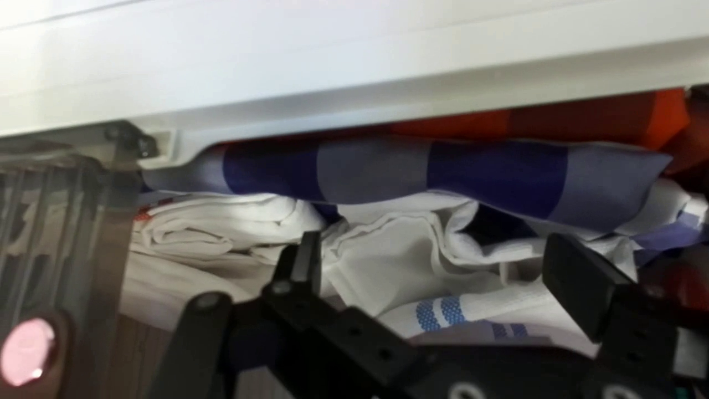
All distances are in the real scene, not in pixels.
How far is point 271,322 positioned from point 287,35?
79 mm

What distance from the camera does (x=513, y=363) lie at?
90 millimetres

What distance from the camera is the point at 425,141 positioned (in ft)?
0.474

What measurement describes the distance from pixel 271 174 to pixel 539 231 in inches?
4.45

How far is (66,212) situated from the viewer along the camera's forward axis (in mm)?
117

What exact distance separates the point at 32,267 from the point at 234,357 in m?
0.064

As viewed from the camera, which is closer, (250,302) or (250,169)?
(250,302)

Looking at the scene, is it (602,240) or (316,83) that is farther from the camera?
(602,240)

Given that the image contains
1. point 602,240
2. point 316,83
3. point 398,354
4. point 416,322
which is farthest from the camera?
point 416,322

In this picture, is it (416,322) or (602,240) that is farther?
(416,322)

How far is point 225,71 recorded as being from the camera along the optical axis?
4.43 inches

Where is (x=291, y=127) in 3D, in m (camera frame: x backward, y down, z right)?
(-0.114, -0.020, -0.018)

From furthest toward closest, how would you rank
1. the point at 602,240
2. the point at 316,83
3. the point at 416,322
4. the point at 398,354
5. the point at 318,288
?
the point at 416,322, the point at 602,240, the point at 318,288, the point at 316,83, the point at 398,354

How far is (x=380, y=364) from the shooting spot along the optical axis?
8.1 cm

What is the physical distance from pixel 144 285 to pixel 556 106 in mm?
258

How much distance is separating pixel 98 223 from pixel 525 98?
11.8 centimetres

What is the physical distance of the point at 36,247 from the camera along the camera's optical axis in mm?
116

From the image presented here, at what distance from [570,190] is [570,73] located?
1.78 inches

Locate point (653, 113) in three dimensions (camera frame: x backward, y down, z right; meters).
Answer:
(-0.120, -0.026, 0.088)

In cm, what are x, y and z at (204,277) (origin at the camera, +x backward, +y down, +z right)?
(-26.1, 5.0, -9.7)

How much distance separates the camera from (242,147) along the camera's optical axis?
0.169m

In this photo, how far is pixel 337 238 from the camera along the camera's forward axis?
0.218m

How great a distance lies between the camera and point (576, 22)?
94mm
